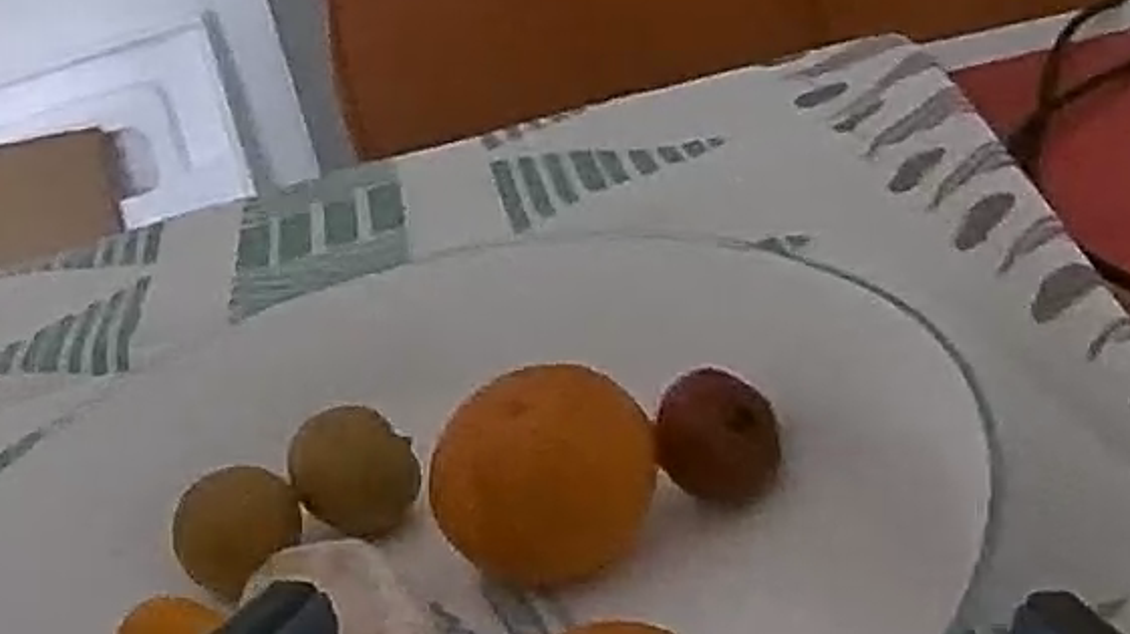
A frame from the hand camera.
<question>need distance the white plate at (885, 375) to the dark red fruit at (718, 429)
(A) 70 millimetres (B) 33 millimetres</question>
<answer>(B) 33 millimetres</answer>
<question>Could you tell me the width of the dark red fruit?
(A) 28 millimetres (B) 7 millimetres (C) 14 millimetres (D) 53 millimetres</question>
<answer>(A) 28 millimetres</answer>
